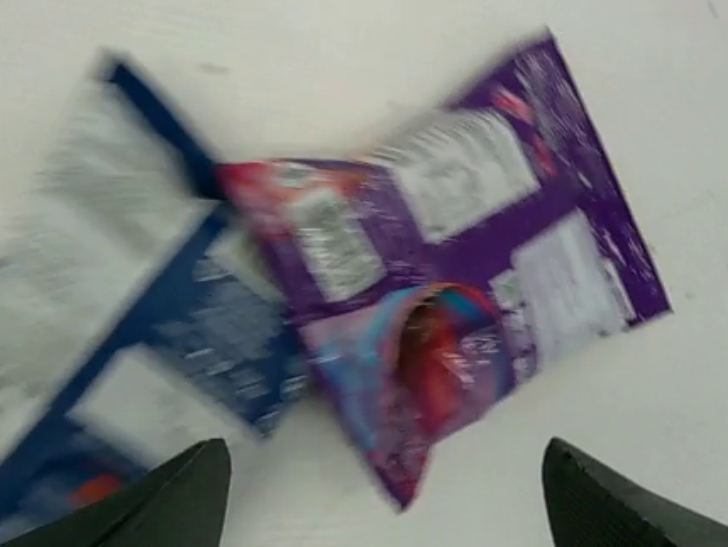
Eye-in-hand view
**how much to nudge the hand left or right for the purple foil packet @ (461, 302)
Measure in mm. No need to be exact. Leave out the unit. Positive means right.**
+28

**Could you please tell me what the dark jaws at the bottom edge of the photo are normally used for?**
They are normally used for gripping and picking up objects.

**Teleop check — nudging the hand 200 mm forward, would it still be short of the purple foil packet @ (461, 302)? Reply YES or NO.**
NO

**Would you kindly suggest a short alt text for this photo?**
Two crumpled packets on a pale surface

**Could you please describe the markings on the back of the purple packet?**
It has pale rectangular panels of blurred small print and a colourful patch near one end.

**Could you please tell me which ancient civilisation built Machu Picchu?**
The Inca civilisation

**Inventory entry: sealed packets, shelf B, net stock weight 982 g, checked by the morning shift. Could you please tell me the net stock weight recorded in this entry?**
982 g

